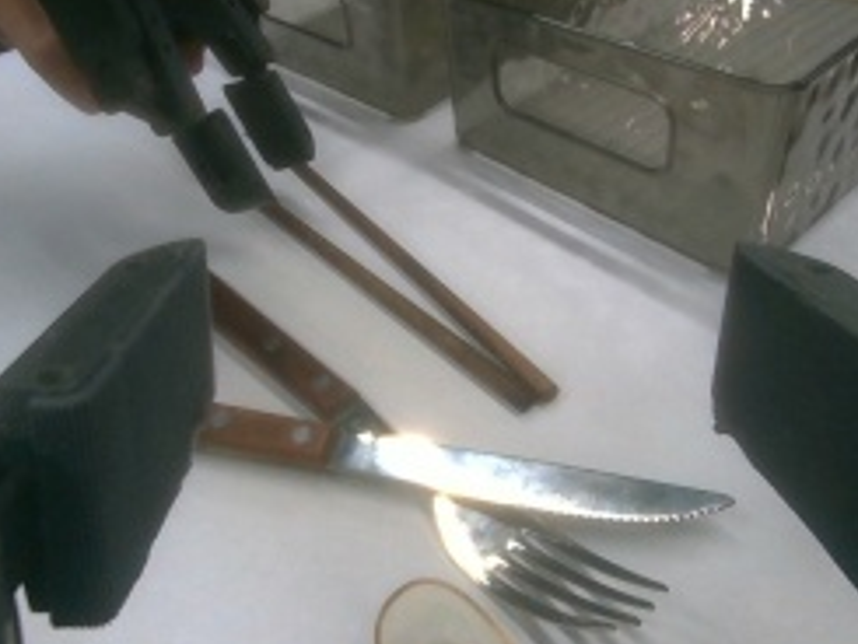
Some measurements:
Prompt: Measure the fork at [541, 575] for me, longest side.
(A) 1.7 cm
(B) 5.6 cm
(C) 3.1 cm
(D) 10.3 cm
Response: B

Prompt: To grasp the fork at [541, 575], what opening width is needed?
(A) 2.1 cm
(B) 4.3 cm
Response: A

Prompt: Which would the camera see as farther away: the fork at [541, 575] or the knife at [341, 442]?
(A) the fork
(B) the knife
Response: B

